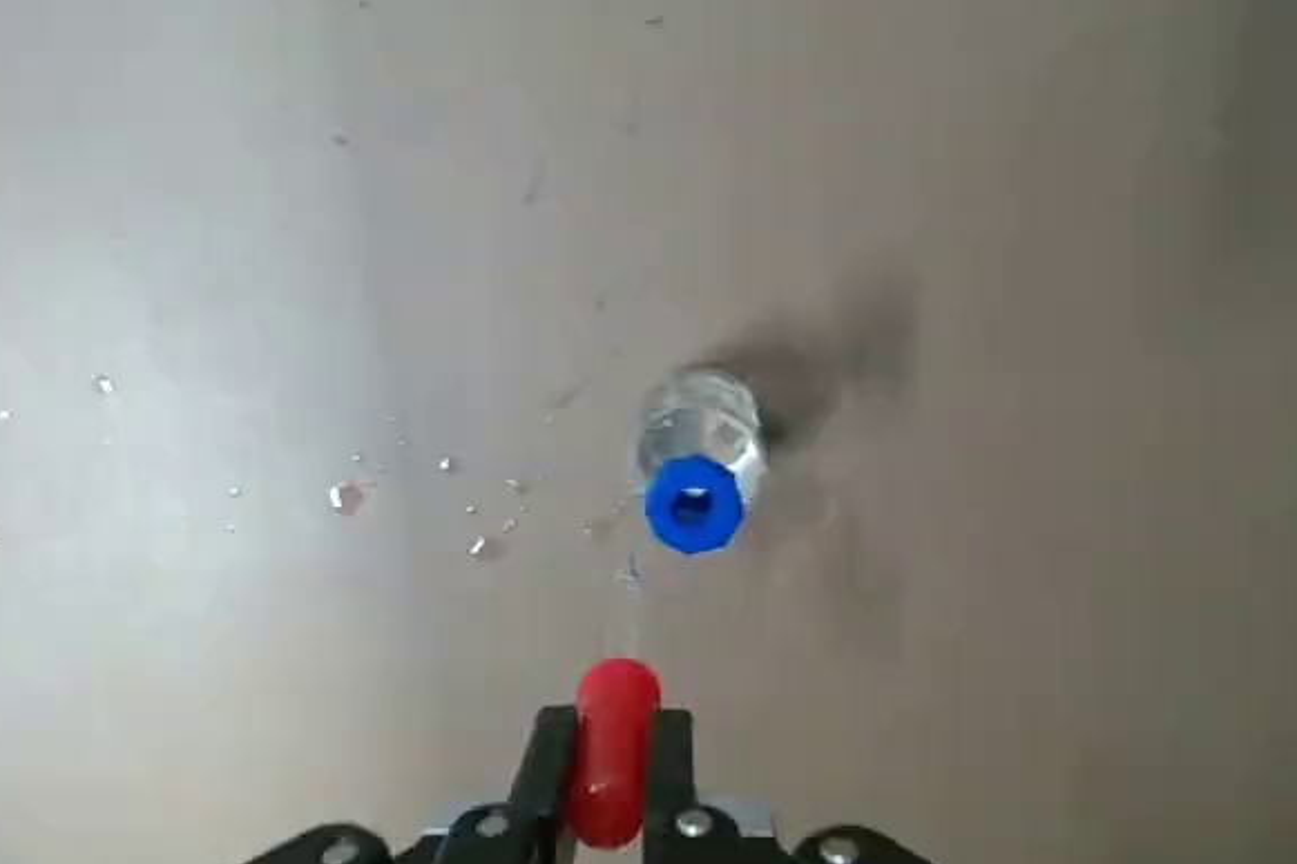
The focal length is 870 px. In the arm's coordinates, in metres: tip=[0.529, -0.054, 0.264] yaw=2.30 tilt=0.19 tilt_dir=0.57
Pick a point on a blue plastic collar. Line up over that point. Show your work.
Blue plastic collar: pixel (702, 465)
Where the gripper would land: (656, 462)
Offset right in the picture ≈ 0.016 m
Offset up in the picture ≈ 0.000 m
Picture right, in the arm's axes = (cos(yaw), sin(yaw)) = (cos(2.30), sin(2.30)) = (-0.666, 0.746)
Picture up, in the arm's axes = (-sin(yaw), cos(yaw)) = (-0.746, -0.666)
Move = offset right * picture right + offset up * picture up = 0.016 * (-0.666, 0.746) + 0.000 * (-0.746, -0.666) = (-0.011, 0.012) m
Target = tip + move = (0.529, -0.054) + (-0.011, 0.012) = (0.518, -0.042) m
Length of the move = sqrt((-0.011)^2 + 0.012^2) = 0.016 m
Lined up already (within 0.02 m)? 0.016 < 0.02, so yes
